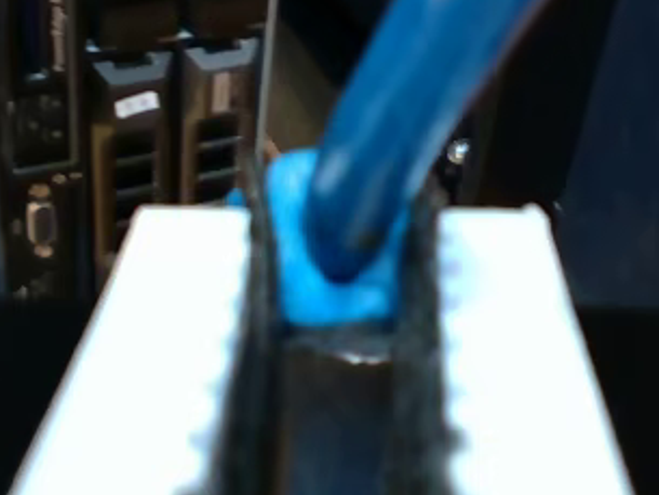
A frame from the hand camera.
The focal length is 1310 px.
what is distance of the point at <100, 176> to the camera
Round it. Spell it out.
Forty-one centimetres
What depth does the camera see the point at <102, 241> at? Round it. Spell it out.
Forty-two centimetres
Depth to the point at <33, 191>, please. Round it. Spell it out.
Forty centimetres
What's the range from the camera to the point at <50, 208>? Round it. Spell it out.
Forty-one centimetres
From this vantage point, how far off is the point at <22, 219>? Round it. Spell it out.
Forty-one centimetres
What's the camera's distance to the point at <169, 83>? Round it. Spell it out.
Thirty-nine centimetres
